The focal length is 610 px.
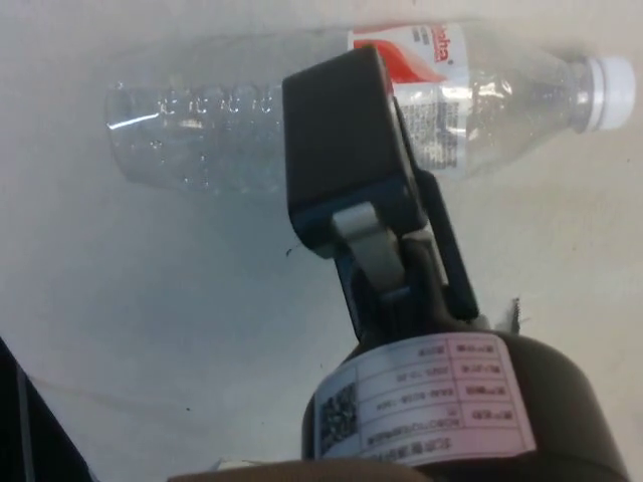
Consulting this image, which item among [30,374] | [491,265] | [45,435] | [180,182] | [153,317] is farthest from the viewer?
[45,435]

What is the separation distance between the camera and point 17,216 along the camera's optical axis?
0.374 m

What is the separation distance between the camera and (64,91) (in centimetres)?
31.3

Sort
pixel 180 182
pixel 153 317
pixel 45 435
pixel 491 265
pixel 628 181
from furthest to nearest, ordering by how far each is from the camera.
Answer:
pixel 45 435 → pixel 153 317 → pixel 491 265 → pixel 628 181 → pixel 180 182

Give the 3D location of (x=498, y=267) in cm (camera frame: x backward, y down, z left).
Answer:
(-39.1, 1.0, -11.2)

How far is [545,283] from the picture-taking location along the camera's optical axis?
1.313 feet

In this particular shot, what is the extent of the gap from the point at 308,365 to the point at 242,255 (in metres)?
0.123

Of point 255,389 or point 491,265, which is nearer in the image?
point 491,265

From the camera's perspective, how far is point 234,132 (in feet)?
0.844

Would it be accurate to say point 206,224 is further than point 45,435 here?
No

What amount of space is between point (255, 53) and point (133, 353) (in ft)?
0.886

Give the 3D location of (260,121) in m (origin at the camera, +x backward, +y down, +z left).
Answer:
(-0.255, -0.055, 0.026)

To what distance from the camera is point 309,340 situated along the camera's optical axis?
0.451 metres

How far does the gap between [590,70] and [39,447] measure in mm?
564

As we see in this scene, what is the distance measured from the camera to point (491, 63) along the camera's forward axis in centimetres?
24.8

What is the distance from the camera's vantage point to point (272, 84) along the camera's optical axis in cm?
25.4

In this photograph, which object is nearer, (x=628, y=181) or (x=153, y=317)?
(x=628, y=181)

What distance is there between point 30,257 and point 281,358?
18.9 cm

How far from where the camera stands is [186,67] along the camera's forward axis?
0.990 ft

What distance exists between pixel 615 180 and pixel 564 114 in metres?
0.100

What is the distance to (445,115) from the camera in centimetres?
24.8

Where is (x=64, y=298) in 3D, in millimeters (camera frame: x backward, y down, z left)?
(-426, 33, 179)

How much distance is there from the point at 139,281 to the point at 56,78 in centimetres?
14.9
